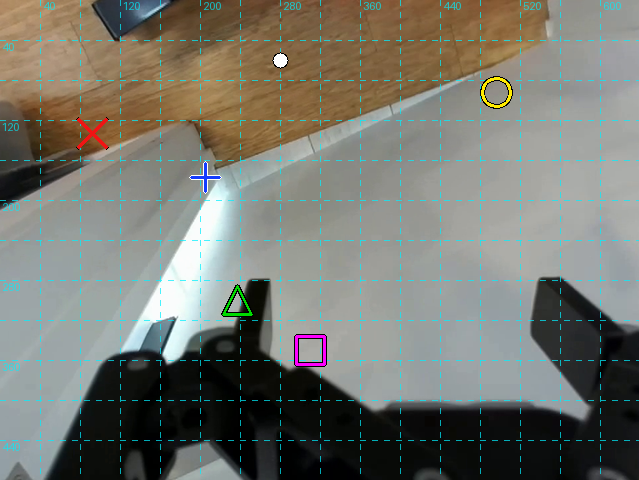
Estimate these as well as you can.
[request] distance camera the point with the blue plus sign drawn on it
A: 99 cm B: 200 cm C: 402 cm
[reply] A: 99 cm
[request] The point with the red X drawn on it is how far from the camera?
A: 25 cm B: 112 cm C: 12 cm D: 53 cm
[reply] B: 112 cm
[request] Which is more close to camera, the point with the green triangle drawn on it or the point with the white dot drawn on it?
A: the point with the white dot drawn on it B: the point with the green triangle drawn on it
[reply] B: the point with the green triangle drawn on it
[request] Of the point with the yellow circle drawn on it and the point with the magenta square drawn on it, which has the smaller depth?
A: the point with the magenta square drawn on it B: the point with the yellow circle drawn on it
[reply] A: the point with the magenta square drawn on it
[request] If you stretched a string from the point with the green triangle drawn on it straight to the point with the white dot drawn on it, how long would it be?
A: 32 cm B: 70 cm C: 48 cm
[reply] B: 70 cm
